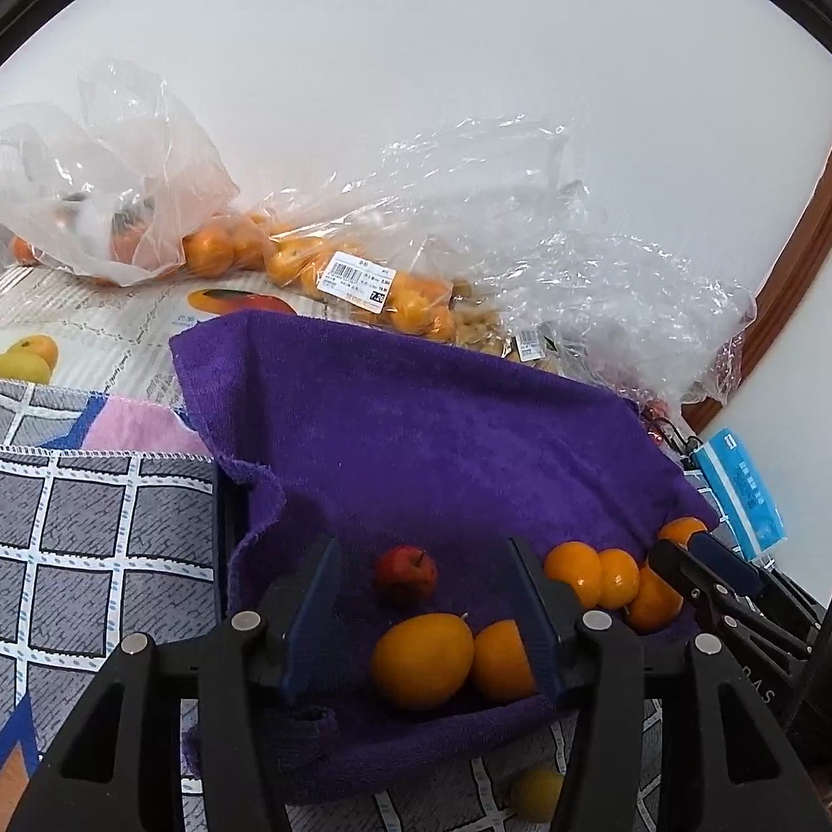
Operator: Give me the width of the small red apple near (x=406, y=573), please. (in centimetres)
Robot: Close to 2.4 cm.
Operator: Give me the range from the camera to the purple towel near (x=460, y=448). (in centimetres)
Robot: Around 23.3 cm.
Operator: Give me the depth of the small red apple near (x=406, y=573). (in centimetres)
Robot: The small red apple near (x=406, y=573) sits about 14.1 cm away.
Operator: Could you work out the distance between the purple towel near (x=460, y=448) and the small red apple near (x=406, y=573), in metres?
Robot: Looks like 0.107 m.
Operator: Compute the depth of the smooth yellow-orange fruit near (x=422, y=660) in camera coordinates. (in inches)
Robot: I'd say 4.3 in.
